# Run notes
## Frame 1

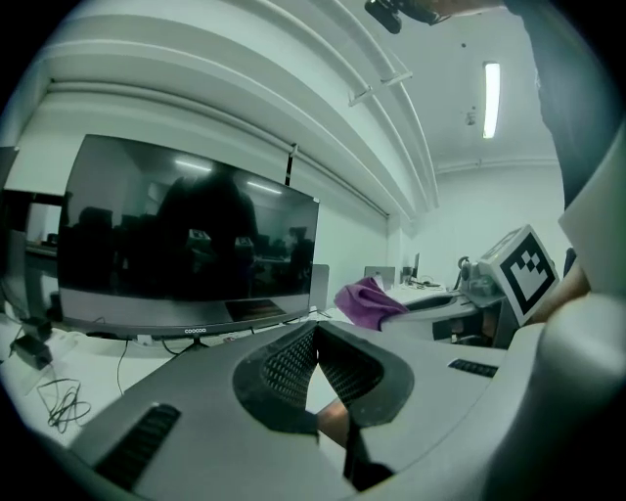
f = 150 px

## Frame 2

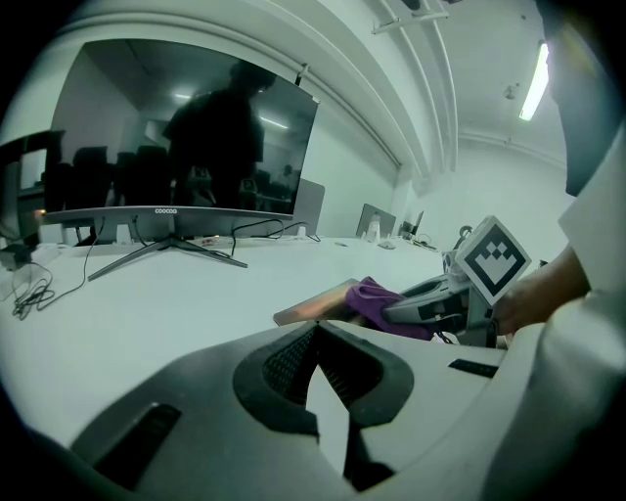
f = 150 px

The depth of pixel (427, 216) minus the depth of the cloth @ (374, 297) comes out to 79 inches.
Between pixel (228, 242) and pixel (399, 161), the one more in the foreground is pixel (228, 242).
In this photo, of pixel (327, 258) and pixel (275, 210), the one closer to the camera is pixel (275, 210).
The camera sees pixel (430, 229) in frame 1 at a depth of 90 inches.
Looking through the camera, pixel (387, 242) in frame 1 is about 80 inches away.
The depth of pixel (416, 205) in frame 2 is 89 inches.
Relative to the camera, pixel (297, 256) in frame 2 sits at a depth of 17 inches.
